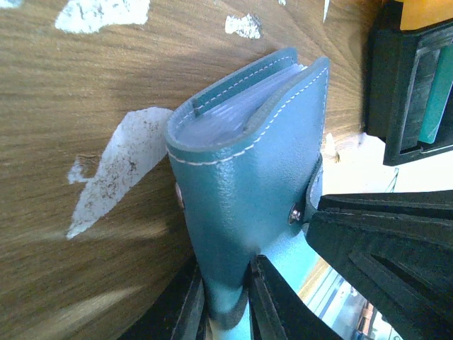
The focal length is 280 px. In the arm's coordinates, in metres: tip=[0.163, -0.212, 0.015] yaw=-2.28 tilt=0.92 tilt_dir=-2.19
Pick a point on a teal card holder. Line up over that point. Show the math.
Teal card holder: at (241, 177)
Spot straight below the gripper: (227, 272)
Gap right in the image ≈ -0.014 m, ignoring height (the point only appears right of the landing spot because of the viewpoint)
Gap up in the image ≈ 0.044 m
Image right, in the arm's axes = (cos(yaw), sin(yaw)) = (cos(-2.28), sin(-2.28)) = (-0.651, -0.759)
Image up, in the arm's axes = (-sin(yaw), cos(yaw)) = (0.759, -0.651)
Move = gap right × image right + gap up × image up = -0.014 × (-0.651, -0.759) + 0.044 × (0.759, -0.651) = (0.043, -0.018) m
Goal = tip + move = (0.163, -0.212) + (0.043, -0.018) = (0.206, -0.230) m
Length of the move = √(0.043² + (-0.018)²) = 0.047 m
Lined up already (within 0.02 m)? 0.047 ≥ 0.02, so no
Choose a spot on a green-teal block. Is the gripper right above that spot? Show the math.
Green-teal block: at (439, 92)
Spot straight below the gripper: (227, 272)
Gap right in the image ≈ 0.193 m
Gap up in the image ≈ 0.047 m
Image right, in the arm's axes = (cos(yaw), sin(yaw)) = (cos(-2.28), sin(-2.28)) = (-0.651, -0.759)
Image up, in the arm's axes = (-sin(yaw), cos(yaw)) = (0.759, -0.651)
Move = gap right × image right + gap up × image up = 0.193 × (-0.651, -0.759) + 0.047 × (0.759, -0.651) = (-0.090, -0.177) m
Goal = tip + move = (0.163, -0.212) + (-0.090, -0.177) = (0.073, -0.389) m
Length of the move = √((-0.090)² + (-0.177)²) = 0.199 m
Lined up (within 0.02 m)? 0.199 ≥ 0.02, so no
